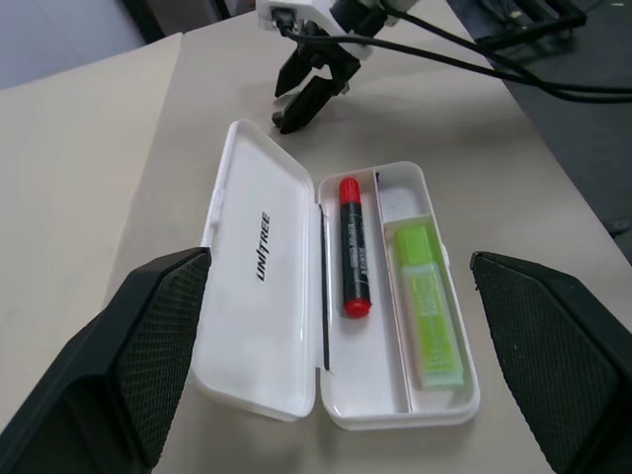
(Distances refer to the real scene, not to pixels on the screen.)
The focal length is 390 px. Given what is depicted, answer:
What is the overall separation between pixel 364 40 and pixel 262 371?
27.5 centimetres

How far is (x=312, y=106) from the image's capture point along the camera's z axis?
367 mm

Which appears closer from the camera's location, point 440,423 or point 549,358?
point 549,358

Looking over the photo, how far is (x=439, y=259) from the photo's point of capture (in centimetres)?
25.1

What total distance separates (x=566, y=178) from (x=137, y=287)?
0.976ft

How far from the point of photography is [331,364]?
0.233 m

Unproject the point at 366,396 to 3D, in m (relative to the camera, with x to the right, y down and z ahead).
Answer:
(0.029, 0.088, 0.218)

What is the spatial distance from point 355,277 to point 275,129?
213 millimetres

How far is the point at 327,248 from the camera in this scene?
0.280 meters

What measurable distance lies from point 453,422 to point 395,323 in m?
0.064

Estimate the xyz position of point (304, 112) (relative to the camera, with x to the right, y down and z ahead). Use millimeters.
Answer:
(-10, -121, 370)

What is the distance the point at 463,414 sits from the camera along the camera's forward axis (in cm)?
19.4

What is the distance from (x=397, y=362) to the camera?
0.226 meters

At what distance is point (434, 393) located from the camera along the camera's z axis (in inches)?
8.18

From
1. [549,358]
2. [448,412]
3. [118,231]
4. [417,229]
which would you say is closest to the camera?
[549,358]

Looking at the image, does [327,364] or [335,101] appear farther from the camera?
[335,101]

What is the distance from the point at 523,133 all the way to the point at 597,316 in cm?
29.0

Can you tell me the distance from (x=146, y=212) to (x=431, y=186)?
0.267 m

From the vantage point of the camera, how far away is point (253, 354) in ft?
0.584

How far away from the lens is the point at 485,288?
9.6cm

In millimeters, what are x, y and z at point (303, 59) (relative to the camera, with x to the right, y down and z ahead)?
(-11, -163, 352)

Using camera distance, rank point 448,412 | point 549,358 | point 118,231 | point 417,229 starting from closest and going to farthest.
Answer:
point 549,358, point 448,412, point 417,229, point 118,231

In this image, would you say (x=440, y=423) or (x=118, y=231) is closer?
(x=440, y=423)
